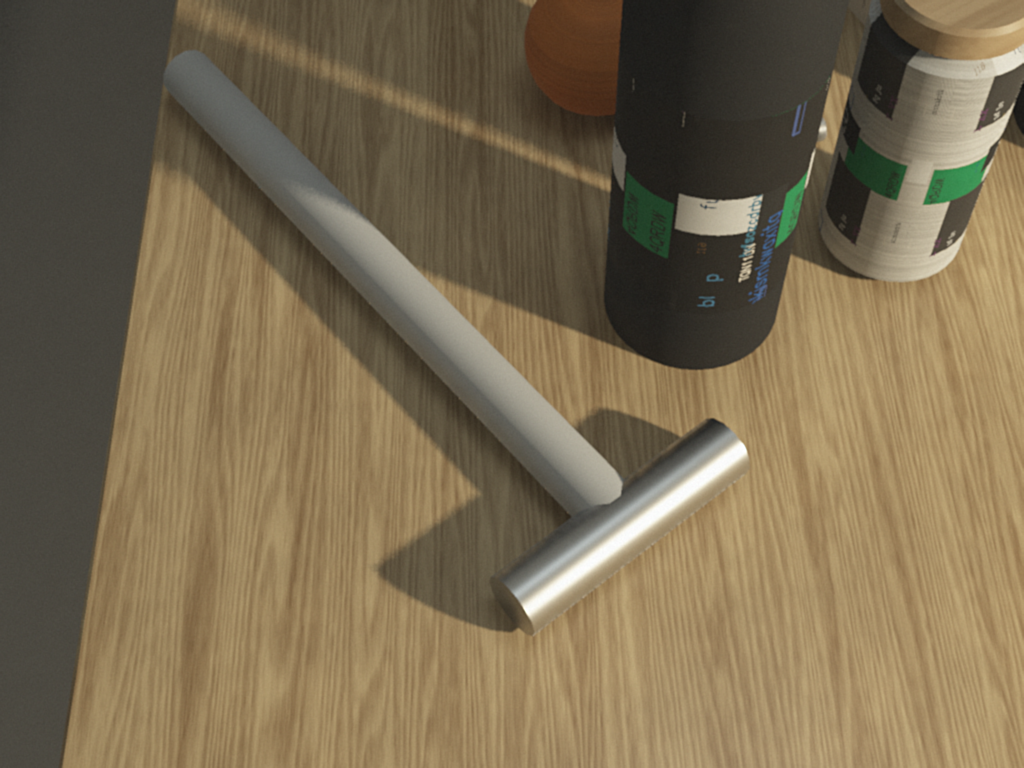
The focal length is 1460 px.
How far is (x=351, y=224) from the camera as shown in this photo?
0.631 m

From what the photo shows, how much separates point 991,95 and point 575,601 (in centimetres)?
24.4

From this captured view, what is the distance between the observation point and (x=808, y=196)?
0.670 metres

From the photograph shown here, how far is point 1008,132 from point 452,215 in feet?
0.875

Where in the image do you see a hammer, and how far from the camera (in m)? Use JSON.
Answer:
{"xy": [476, 374], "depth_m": 0.588}

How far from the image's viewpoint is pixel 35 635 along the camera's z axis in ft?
4.807

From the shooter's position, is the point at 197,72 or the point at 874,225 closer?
the point at 874,225

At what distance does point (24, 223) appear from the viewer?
1764mm

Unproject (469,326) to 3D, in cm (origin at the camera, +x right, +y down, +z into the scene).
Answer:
(-1.8, -2.4, 60.5)

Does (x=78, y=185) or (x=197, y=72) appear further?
(x=78, y=185)

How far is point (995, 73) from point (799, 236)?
0.459 feet

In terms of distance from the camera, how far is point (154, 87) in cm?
188.8

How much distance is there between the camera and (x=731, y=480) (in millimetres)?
571

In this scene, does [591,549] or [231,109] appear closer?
[591,549]

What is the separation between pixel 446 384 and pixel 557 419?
0.055 meters

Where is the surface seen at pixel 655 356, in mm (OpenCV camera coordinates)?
(61, -12, 616)

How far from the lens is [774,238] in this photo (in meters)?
0.557

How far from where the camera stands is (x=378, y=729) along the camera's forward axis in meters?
0.532
